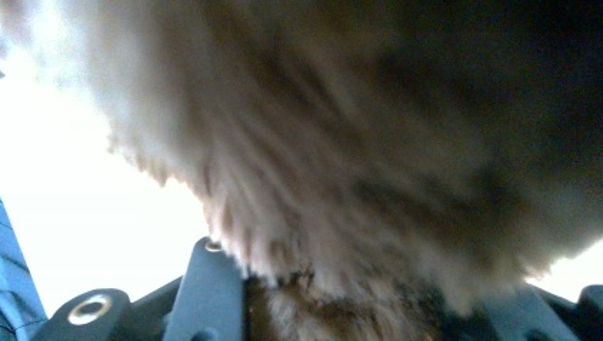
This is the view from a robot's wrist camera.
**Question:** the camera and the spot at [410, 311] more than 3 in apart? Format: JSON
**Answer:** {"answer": false}

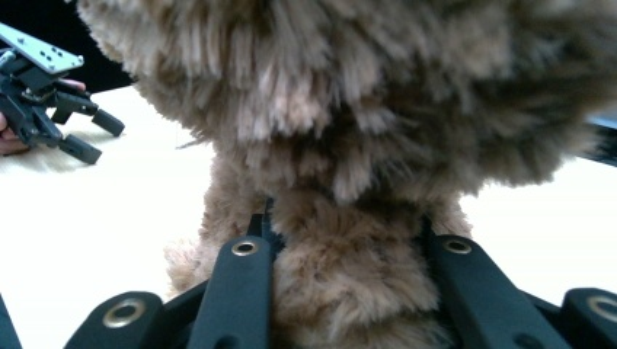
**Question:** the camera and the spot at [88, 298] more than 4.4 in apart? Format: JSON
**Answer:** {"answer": true}

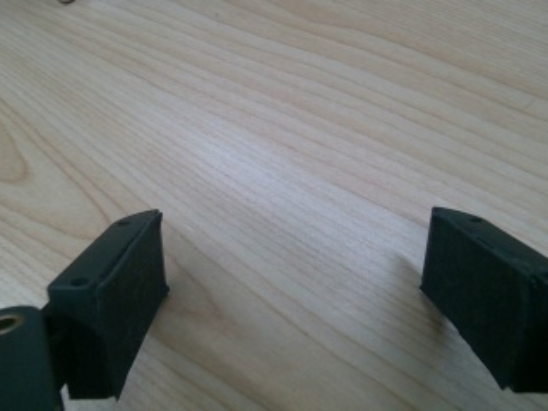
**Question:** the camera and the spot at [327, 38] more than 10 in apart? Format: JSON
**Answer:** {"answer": false}

